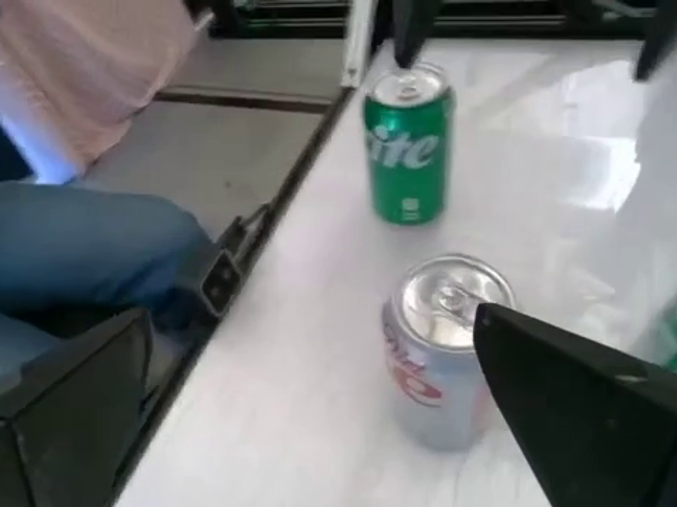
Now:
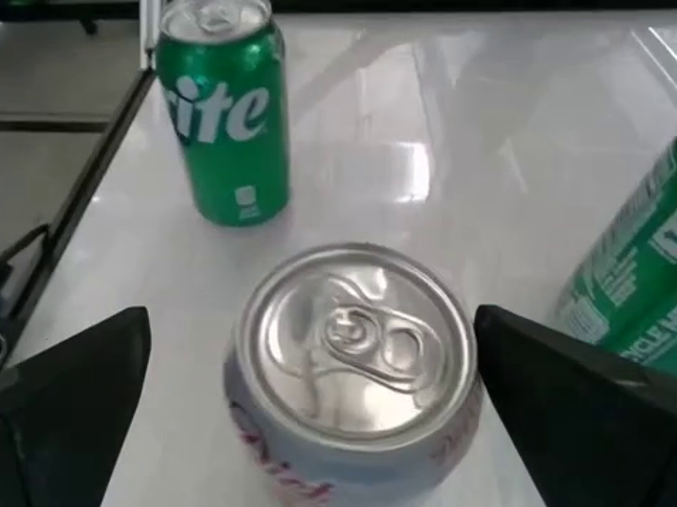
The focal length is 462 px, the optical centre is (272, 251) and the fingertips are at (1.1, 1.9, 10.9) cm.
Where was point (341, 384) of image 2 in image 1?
[440, 322]
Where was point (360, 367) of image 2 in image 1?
[452, 316]
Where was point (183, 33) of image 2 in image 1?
[383, 95]
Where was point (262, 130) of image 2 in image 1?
[429, 163]
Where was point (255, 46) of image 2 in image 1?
[432, 109]
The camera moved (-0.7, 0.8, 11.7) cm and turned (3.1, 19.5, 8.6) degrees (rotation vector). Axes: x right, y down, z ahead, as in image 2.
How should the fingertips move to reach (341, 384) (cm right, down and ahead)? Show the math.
In image 1: (440, 322)
Lens distortion: too large to triangulate
Estimated depth ≈ 10.0 cm
Right of the camera = (x − centre x) × depth / focal length = (341 − 272) × 10.0 / 462 = 1.5 cm
Down from the camera = (y − centre y) × depth / focal length = (384 − 251) × 10.0 / 462 = 2.9 cm
From the fingertips = (right, down, depth) − fingertips = (1.5, 2.9, 10.0) − (1.1, 1.9, 10.9) = (0.4, 1.0, -0.9) cm
Would the fingertips close on that exact spot? yes
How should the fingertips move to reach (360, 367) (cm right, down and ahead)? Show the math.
In image 1: (452, 316)
Lens distortion: small
Without the rotation = (452, 316) rotated by (-3.1, -19.5, -8.6) degrees = (296, 322)
Disparity in x = 296 − 360 = -64 px
Pixels from centre = 296 − 272 = 24 px
Depth = (focal length × move right − pixels from centre × move ahead) / disparity = (462 × (-0.7) − 24 × 11.7) / (-64) = (-323.4 − 280.8) / (-64) = -604.2 / (-64) = 9.4 cm
Right of the camera = (x − centre x) × depth / focal length = (360 − 272) × 9.4 / 462 = 1.8 cm
Down from the camera = (y − centre y) × depth / focal length = (367 − 251) × 9.4 / 462 = 2.4 cm
From the fingertips = (right, down, depth) − fingertips = (1.8, 2.4, 9.4) − (1.1, 1.9, 10.9) = (0.7, 0.5, -1.5) cm
Would the fingertips close on that exact spot? yes
